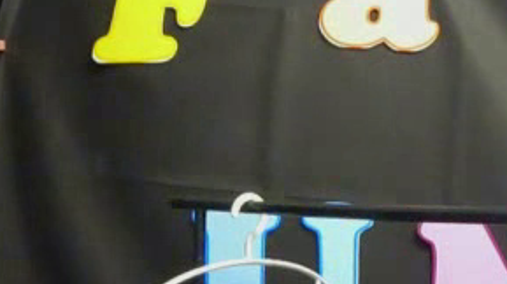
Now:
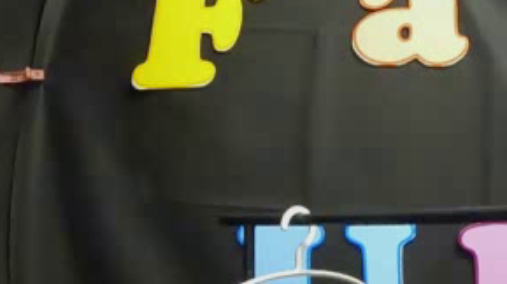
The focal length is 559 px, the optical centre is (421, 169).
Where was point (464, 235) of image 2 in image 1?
[423, 227]
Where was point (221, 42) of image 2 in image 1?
[185, 18]
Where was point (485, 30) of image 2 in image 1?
[456, 17]
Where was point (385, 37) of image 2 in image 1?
[352, 19]
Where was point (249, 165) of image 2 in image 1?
[207, 144]
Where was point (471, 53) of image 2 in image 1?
[440, 39]
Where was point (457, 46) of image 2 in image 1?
[426, 31]
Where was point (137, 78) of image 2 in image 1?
[98, 51]
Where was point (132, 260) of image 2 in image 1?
[85, 236]
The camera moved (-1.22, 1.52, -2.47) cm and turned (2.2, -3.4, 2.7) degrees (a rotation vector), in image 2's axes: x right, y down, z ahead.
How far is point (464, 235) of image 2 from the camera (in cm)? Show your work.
Match in image 1: (423, 227)
Lens distortion: too large to triangulate
Depth by eye ≈ 100.8 cm
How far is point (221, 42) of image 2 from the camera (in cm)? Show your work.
Match in image 1: (185, 18)
Lens distortion: too large to triangulate
Depth by eye ≈ 108.0 cm
